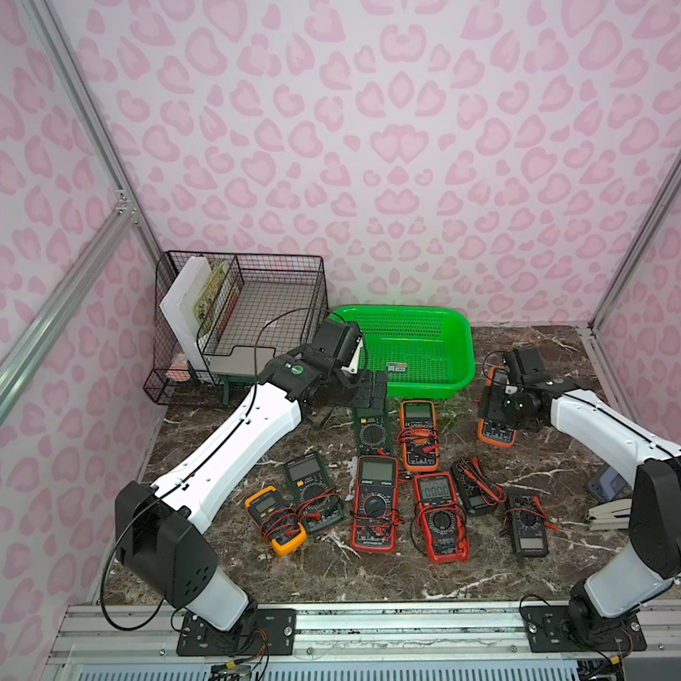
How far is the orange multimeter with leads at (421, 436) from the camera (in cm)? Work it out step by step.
Opposite edges: (421, 400), (421, 473)
Real span ≈ 17.2 cm
Span in the image = 473 - 400 = 73 px
Focal length ≈ 420 px
Depth = focal length * real span / span in the image = 420 * 17.2 / 73 = 99.0 cm
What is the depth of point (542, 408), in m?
0.666
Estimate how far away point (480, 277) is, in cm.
114.8
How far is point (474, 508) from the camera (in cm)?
86.5
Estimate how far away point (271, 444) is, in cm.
53.3
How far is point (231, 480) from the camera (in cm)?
48.0
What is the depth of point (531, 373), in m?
0.730
